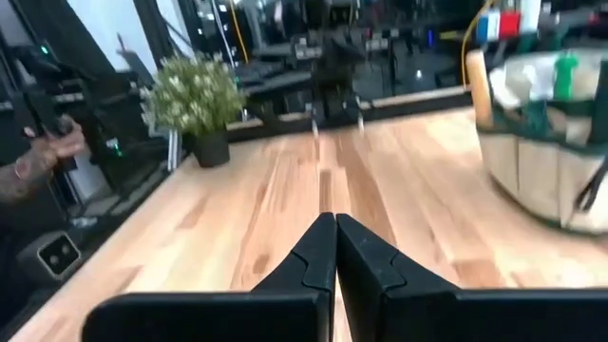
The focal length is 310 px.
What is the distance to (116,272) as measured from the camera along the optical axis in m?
0.377

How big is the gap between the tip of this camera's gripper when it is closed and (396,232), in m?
0.269

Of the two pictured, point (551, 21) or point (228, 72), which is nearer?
point (228, 72)

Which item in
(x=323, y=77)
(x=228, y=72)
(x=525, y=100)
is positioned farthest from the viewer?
(x=323, y=77)

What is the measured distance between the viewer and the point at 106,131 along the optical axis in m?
0.798

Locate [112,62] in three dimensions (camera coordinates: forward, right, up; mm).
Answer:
(3047, -1975, 1085)

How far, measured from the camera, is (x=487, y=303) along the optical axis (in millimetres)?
35

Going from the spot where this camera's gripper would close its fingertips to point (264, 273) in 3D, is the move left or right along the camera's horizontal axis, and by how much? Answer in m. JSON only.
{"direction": "left", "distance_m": 0.059}

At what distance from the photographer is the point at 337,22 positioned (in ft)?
1.749

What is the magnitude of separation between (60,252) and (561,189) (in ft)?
1.833

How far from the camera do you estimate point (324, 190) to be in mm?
476

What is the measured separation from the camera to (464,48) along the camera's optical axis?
7.334 ft

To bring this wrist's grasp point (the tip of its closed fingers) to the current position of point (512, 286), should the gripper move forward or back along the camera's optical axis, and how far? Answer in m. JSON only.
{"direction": "forward", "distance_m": 0.157}

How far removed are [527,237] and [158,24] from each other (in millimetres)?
736

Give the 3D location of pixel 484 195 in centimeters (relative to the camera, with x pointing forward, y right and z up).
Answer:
(39.4, 22.4, -3.2)

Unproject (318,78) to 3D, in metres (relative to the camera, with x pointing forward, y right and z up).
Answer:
(0.681, 0.020, 0.204)

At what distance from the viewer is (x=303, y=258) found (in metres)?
0.070

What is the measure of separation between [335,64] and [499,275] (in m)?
0.401

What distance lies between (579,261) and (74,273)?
1.836ft

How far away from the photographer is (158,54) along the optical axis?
2.150 ft

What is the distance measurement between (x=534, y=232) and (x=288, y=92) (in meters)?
0.987

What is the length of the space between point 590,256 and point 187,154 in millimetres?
704

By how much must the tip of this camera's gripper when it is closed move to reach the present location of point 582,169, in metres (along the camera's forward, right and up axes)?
(0.153, 0.224, 0.019)

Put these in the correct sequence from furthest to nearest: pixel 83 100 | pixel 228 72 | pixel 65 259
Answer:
pixel 83 100 → pixel 228 72 → pixel 65 259

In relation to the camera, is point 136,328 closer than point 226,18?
Yes

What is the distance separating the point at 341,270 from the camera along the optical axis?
0.089 meters

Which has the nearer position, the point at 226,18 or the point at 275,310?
the point at 275,310
